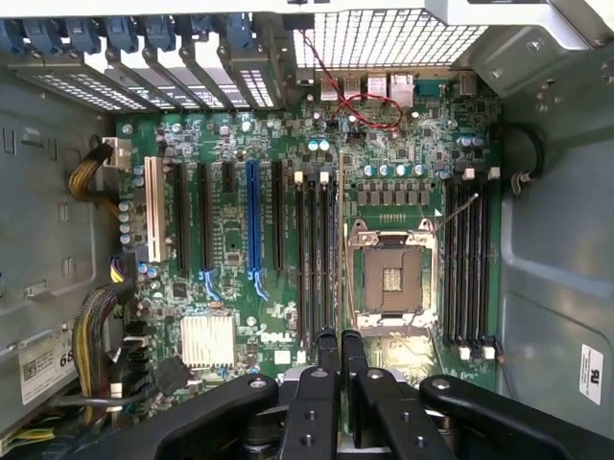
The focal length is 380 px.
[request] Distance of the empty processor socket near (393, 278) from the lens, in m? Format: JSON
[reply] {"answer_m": 0.320}
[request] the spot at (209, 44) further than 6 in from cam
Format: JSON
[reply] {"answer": true}
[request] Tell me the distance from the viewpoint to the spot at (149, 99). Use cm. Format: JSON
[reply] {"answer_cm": 27.8}
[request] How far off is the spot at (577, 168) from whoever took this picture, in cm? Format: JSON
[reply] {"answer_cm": 22.2}
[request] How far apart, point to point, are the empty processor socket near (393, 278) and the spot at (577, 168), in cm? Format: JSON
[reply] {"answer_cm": 15.2}
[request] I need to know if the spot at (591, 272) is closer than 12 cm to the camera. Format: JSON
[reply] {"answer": false}
